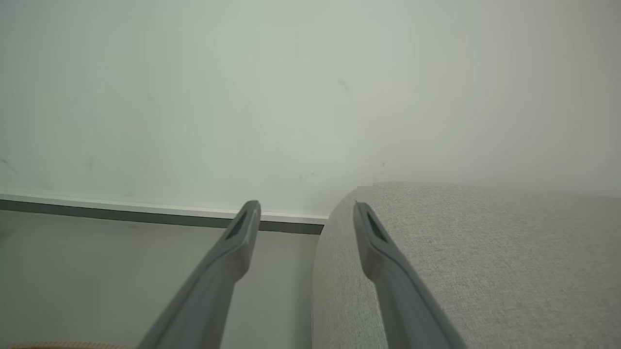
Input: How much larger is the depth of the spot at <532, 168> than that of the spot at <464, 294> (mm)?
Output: roughly 403 mm
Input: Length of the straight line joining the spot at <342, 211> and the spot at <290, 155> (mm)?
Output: roughly 274 mm
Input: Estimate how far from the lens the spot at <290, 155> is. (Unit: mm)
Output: roughly 582 mm
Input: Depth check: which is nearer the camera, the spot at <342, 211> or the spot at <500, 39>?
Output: the spot at <342, 211>
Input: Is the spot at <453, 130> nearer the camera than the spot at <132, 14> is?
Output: no
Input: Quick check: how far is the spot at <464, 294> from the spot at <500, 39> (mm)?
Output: roughly 518 mm
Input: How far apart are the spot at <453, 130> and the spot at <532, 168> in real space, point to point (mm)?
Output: roughly 267 mm
